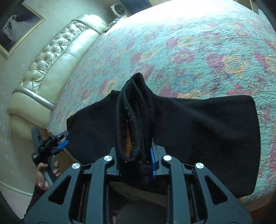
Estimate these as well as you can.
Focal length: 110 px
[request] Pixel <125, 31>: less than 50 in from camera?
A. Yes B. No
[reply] A
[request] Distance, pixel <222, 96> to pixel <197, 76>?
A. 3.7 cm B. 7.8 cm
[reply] B
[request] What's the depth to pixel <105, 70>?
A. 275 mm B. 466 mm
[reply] B
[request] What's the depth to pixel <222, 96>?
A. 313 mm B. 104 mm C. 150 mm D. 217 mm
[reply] C
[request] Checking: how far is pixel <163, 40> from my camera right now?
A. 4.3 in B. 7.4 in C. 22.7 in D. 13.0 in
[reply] D
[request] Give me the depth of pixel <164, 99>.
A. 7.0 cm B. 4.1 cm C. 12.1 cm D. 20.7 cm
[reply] D
